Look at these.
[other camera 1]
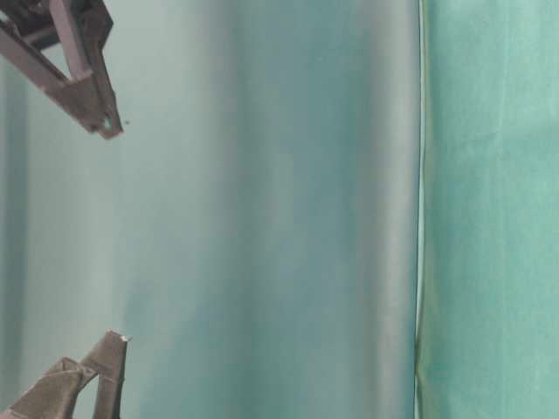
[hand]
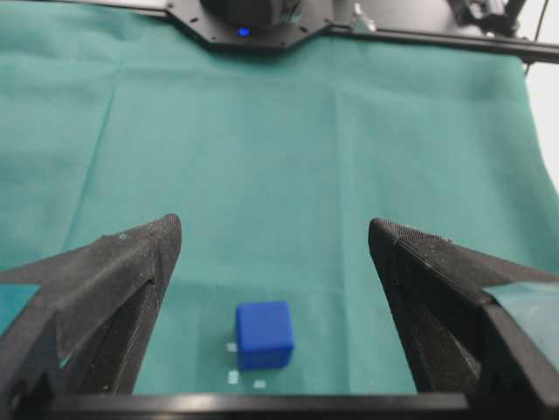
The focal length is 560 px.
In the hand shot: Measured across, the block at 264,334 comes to 40 millimetres.
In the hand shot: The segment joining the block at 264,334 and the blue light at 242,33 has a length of 373 millimetres.
